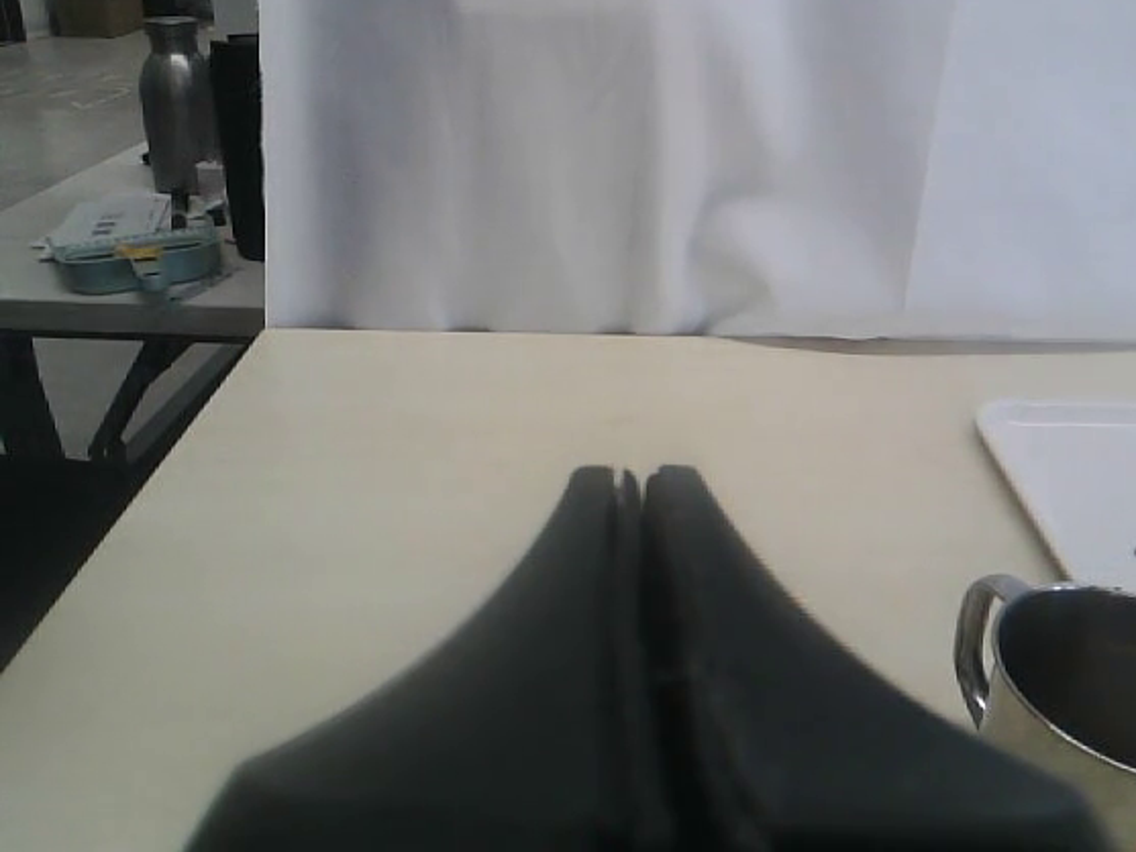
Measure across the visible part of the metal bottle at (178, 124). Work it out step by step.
Physical size: about 17.8 cm
Edge pixels: (168, 16), (184, 188)
Apparent size = sqrt((184 - 168)^2 + (188 - 16)^2) = 173 px
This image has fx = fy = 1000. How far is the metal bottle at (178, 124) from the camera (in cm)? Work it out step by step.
Distance from the camera = focal length * physical size / apparent size = 1000 * 17.8 / 173 = 102.9 cm
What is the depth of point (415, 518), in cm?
52.4
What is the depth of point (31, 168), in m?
3.461
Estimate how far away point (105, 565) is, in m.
0.485
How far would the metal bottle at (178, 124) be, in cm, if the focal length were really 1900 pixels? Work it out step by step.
Distance from the camera = focal length * physical size / apparent size = 1900 * 17.8 / 173 = 195.5 cm
